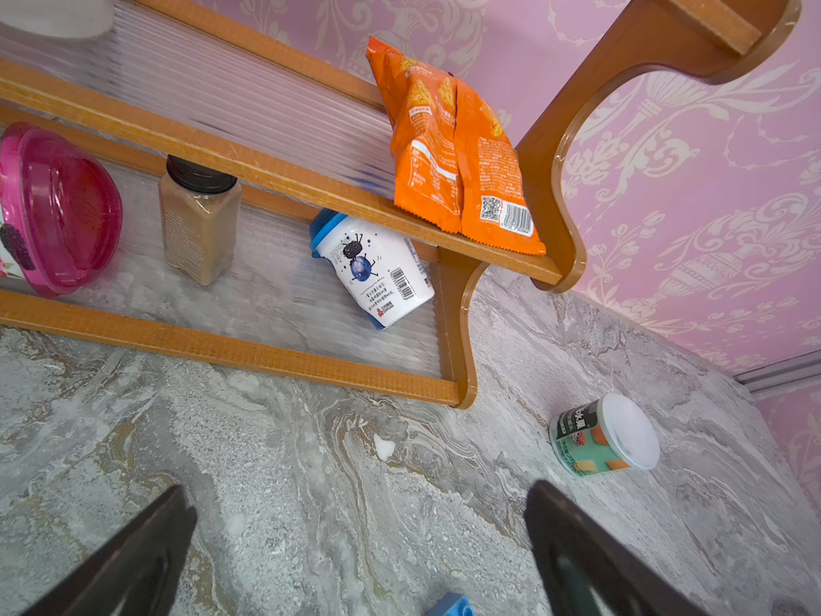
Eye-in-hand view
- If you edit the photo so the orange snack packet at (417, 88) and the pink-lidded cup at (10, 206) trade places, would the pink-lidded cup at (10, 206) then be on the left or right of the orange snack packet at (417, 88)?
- Right.
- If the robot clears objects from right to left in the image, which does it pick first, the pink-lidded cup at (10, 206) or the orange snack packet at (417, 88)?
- The orange snack packet.
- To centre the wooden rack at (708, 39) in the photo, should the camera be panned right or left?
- Right.
